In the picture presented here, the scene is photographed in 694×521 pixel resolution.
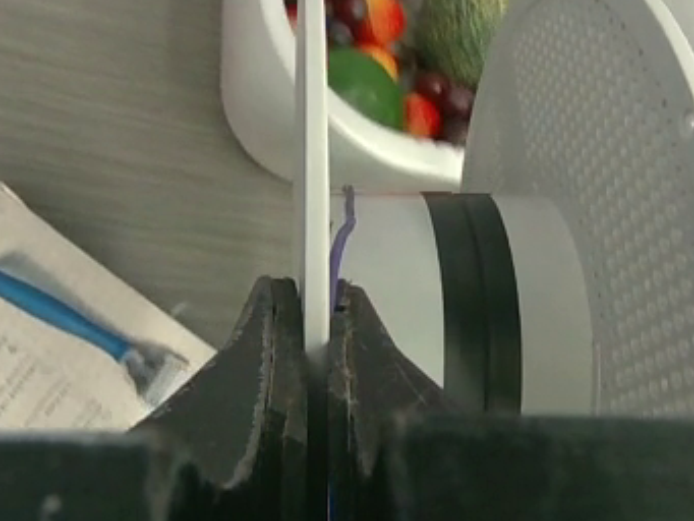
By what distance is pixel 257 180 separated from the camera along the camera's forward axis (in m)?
0.519

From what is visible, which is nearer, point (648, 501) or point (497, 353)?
point (648, 501)

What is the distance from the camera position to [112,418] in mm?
417

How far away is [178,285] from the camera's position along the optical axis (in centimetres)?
48.1

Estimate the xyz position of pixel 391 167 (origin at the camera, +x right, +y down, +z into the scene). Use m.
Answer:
(0.022, -0.047, 0.400)

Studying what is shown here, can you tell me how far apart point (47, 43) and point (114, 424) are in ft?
0.757

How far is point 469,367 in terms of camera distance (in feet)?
0.561

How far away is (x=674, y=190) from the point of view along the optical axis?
137 millimetres

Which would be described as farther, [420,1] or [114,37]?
[420,1]

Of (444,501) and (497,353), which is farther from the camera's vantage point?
(497,353)

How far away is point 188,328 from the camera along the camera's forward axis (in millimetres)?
479

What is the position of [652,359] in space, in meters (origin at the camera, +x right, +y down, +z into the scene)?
(0.054, 0.017, 0.143)

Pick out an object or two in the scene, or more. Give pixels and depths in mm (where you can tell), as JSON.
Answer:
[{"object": "round white plastic spool", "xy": [613, 198], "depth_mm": 159}, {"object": "dark band", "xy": [471, 304]}]

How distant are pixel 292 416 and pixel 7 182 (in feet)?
1.330

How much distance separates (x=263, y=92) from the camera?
0.430 meters

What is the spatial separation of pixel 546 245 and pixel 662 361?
44 millimetres

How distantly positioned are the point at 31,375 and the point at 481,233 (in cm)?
29.8

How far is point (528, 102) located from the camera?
0.206 meters
